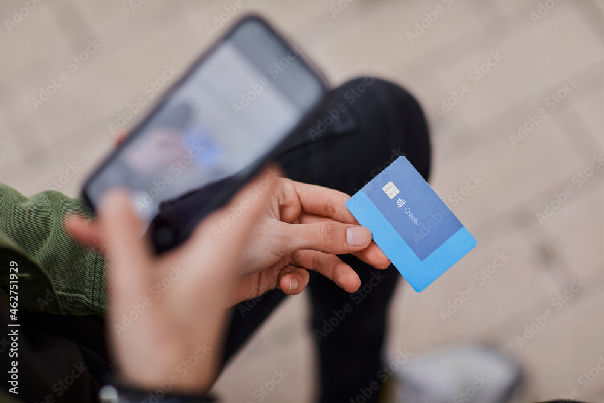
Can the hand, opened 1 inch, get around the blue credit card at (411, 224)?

No

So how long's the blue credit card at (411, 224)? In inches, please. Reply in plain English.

The object referred to as the blue credit card at (411, 224) is roughly 3.3 inches long.

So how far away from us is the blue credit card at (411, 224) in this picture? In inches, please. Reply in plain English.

Judging by eye, the blue credit card at (411, 224) is 16.2 inches from the camera.

